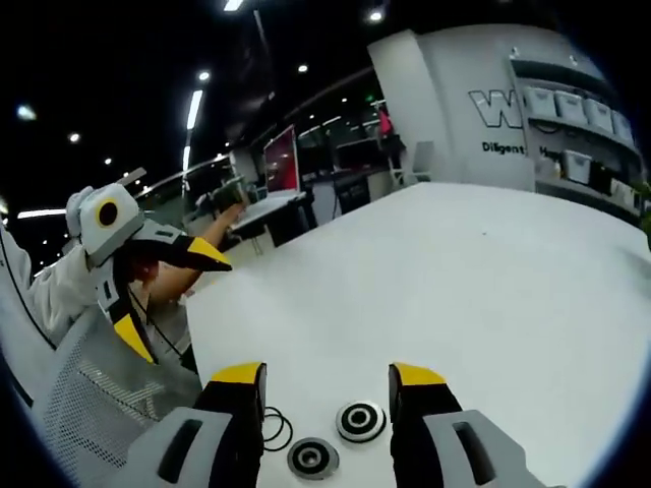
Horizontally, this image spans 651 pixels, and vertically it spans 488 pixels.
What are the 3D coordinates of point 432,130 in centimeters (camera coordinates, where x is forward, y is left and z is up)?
(175.3, -109.1, 133.3)

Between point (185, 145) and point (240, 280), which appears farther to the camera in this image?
point (185, 145)

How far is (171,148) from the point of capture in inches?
120.86

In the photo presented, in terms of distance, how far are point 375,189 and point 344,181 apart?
42.0 cm

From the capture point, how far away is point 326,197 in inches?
86.36

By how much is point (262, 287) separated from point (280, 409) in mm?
282

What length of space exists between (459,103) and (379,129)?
0.99 metres

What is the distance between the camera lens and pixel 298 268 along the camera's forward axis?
0.47 metres

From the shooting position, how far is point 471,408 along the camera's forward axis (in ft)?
0.42

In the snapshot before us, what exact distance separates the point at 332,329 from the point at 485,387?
208 mm

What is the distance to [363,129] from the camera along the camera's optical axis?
2795 millimetres

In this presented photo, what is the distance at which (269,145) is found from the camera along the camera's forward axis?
2.563 ft

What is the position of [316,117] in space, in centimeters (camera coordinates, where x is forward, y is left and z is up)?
(319.7, 19.8, 249.0)

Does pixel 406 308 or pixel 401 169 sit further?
pixel 401 169

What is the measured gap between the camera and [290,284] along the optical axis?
41.7cm

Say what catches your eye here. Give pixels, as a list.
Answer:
- wheels [312,459]

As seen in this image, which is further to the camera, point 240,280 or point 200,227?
point 200,227

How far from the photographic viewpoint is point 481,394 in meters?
0.14
